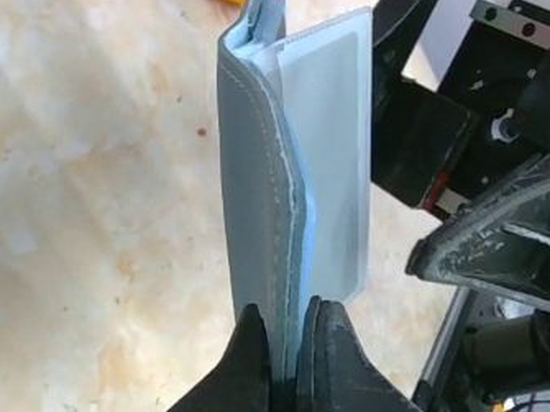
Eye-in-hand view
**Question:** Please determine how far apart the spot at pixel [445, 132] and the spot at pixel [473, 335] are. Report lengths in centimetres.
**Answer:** 32.1 cm

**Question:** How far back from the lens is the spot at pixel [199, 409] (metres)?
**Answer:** 0.089 m

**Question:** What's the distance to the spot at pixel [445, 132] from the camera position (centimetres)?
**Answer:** 30.7 cm

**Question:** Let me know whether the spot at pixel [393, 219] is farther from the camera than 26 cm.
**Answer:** yes

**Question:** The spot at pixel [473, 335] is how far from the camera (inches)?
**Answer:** 22.9 in

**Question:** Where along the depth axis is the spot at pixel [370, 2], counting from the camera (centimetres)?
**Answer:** 67.3 cm

